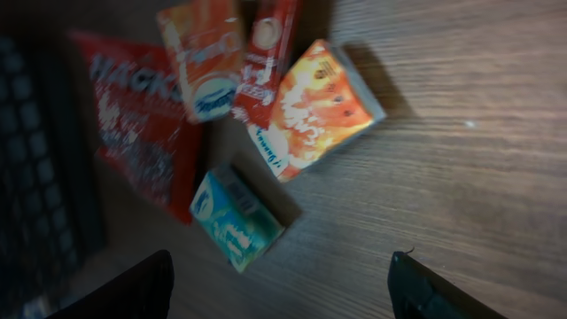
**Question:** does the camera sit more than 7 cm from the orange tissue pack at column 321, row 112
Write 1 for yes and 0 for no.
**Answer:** 1

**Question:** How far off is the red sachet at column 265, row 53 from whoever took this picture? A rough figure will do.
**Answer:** 16 cm from the camera.

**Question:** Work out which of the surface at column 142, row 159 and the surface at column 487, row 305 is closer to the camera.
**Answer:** The surface at column 487, row 305 is closer.

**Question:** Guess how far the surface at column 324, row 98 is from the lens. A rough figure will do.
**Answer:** That's 15 cm.

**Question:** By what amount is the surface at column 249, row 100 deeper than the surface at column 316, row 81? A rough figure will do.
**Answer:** It's 3 cm deeper.

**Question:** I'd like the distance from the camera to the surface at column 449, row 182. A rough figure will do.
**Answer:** Depth: 15 cm.

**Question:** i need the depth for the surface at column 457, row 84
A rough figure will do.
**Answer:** It's about 14 cm away.

